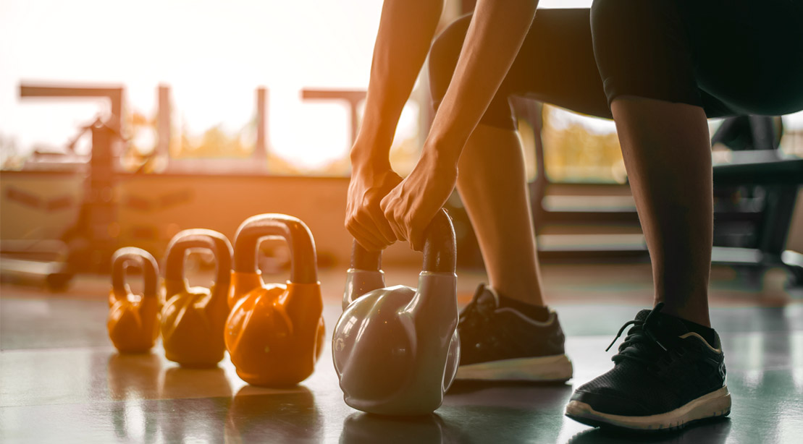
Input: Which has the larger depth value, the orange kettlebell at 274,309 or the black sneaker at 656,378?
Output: the orange kettlebell
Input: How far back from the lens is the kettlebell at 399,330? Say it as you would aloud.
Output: four feet
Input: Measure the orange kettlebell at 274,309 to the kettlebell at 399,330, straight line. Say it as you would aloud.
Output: one foot
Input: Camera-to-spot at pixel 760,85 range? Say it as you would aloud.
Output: four feet
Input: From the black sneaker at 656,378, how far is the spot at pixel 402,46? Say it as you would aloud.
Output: two feet
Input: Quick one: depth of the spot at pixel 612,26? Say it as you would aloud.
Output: four feet
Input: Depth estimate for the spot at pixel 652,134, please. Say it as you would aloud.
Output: four feet
